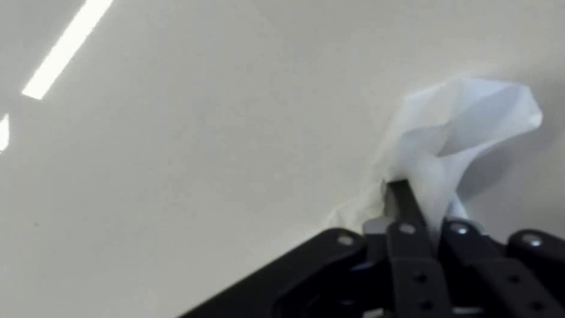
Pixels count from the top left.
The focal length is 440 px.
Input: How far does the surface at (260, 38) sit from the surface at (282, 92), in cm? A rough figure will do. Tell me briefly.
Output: About 2 cm, straight-line.
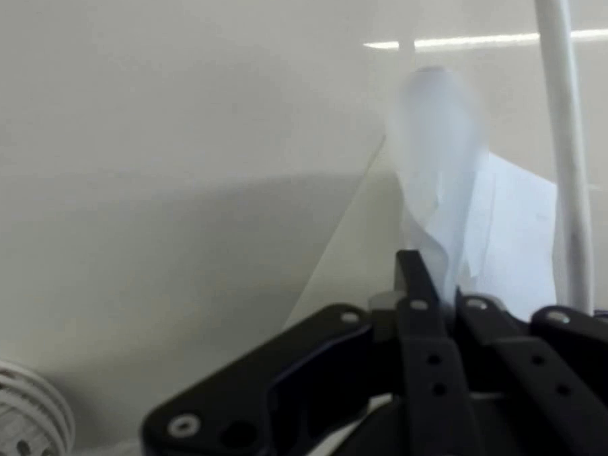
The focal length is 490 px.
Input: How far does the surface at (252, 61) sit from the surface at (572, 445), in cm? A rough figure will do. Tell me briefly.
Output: About 18 cm, straight-line.
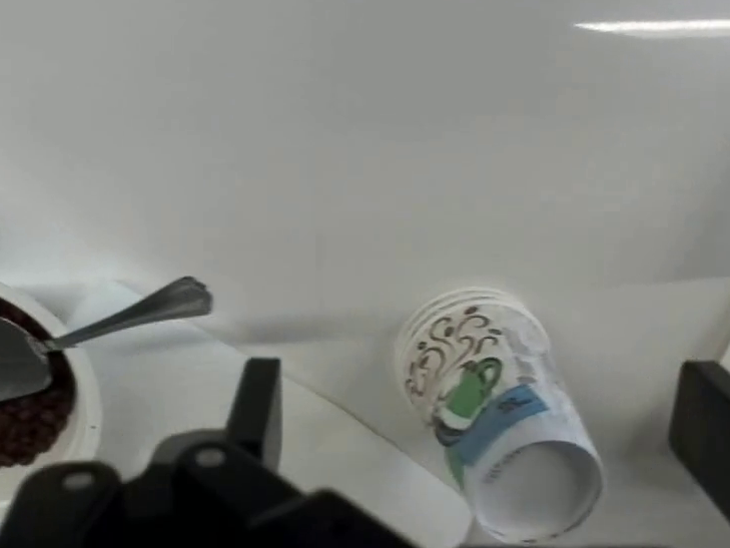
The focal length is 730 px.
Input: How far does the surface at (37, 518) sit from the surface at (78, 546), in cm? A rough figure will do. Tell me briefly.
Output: About 1 cm, straight-line.
